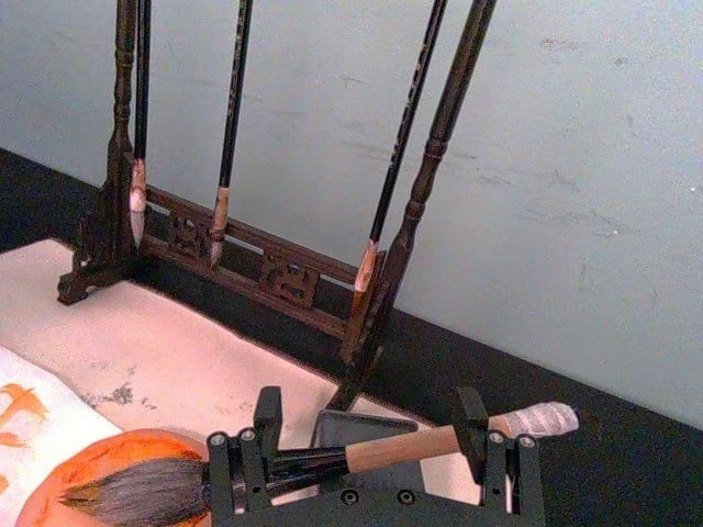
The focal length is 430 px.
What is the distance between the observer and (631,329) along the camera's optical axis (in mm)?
411

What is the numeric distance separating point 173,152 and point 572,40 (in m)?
0.45

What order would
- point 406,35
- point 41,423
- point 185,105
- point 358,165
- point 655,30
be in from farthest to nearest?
1. point 185,105
2. point 358,165
3. point 406,35
4. point 655,30
5. point 41,423

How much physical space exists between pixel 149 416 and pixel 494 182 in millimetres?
350

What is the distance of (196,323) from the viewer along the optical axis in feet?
1.26

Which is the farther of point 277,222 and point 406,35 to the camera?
point 277,222

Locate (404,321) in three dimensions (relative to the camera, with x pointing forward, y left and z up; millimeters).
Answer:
(471, -61, -62)

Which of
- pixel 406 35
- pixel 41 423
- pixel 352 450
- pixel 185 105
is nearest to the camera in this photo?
pixel 352 450

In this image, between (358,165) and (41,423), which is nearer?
(41,423)

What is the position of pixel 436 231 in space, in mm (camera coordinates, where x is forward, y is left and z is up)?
(450, -91, 34)

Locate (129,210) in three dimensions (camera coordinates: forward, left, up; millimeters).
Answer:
(366, 187, 46)

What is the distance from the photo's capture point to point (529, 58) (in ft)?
1.20

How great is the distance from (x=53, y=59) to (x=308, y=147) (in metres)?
0.39

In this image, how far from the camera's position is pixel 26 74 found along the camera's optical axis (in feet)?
1.96

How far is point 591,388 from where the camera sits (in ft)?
1.42

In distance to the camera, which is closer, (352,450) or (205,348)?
(352,450)

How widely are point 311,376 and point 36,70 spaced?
582 mm

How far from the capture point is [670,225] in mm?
370

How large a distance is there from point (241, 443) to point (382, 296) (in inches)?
6.77

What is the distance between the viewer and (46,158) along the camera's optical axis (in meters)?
0.64

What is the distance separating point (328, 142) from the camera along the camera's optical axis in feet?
1.51

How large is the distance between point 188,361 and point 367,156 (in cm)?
26.4

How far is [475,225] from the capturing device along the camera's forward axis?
0.43m
